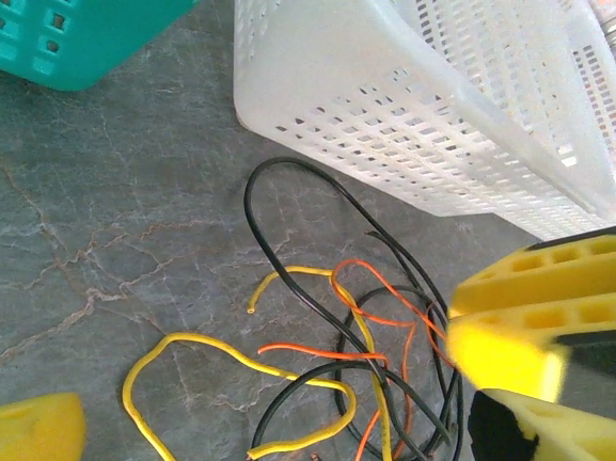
Input: How far must I translate sideways so my jaws align with the white basket seen at (460, 106)?
(A) right 6.3cm
(B) left 6.3cm
Output: A
Input: How far must I translate sideways so my jaws align with the teal basket seen at (62, 45)?
(A) left 6.4cm
(B) right 6.4cm
Output: A
Input: Does the hand have to go higher or lower in its camera image to point at the teal basket seen at (62, 45)?
(A) up
(B) down
Output: A
Input: At what distance from the camera does the teal basket seen at (62, 45) appear?
(A) 4.8cm
(B) 7.7cm
(C) 12.4cm
Output: C
